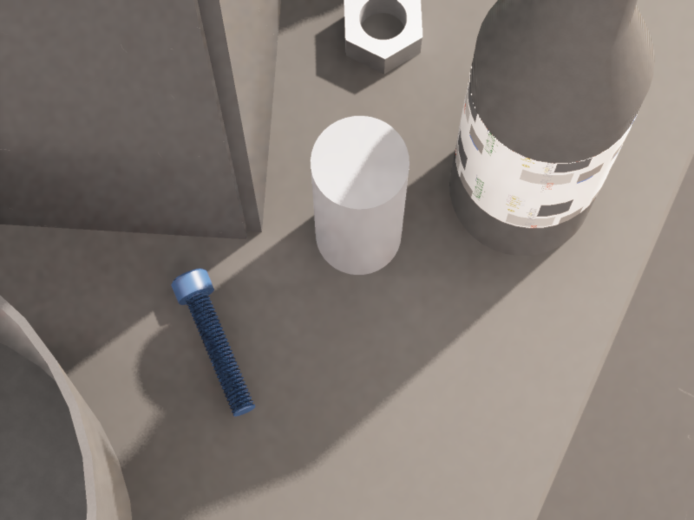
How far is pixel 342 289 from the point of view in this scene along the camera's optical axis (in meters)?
0.64

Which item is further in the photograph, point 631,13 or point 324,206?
point 324,206

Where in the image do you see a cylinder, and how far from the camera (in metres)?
[359, 193], 0.559 metres

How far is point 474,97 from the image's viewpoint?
538 millimetres

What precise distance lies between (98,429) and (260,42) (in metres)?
0.16

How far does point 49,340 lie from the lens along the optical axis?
63.6 cm

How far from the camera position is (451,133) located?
26.01 inches

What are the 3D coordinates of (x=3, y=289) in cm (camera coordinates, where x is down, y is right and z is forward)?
(1.2, -14.1, 64.2)

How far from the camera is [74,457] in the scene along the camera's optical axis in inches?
24.37

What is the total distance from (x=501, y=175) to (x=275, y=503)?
0.532ft

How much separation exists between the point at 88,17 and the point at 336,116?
0.757 feet

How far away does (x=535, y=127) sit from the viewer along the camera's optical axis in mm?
511

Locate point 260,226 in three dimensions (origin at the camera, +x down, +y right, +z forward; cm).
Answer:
(-1.4, -3.5, 64.1)

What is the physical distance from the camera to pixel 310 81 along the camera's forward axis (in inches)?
26.27

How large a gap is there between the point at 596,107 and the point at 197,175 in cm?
15.3

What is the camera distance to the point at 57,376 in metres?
0.52

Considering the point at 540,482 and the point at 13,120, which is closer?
the point at 13,120

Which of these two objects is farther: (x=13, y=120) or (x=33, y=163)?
(x=33, y=163)
